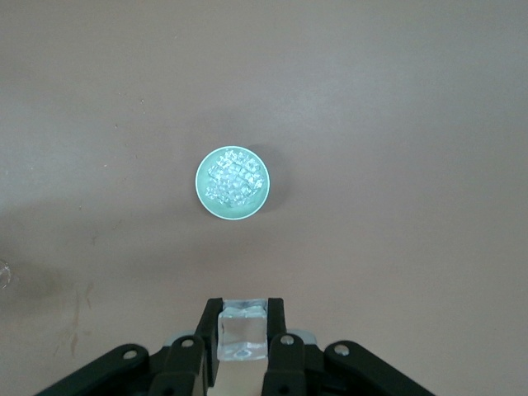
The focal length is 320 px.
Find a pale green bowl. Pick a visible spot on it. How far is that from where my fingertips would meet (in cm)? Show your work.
Where the fingertips would meet: pixel (244, 315), depth ≈ 16.4 cm
Pale green bowl: pixel (220, 210), depth ≈ 59.5 cm
Ahead = object depth - fingertip depth = 59.5 - 16.4 = 43.1 cm
Right of the fingertips ≈ -7.3 cm
Down from the fingertips ≈ -3.8 cm
Total distance = sqrt(ahead^2 + right^2 + down^2) = sqrt(43.1^2 + (-7.3)^2 + (-3.8)^2) = 43.9 cm
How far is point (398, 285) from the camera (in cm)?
65.7
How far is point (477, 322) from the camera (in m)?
0.67
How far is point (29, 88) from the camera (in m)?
0.60
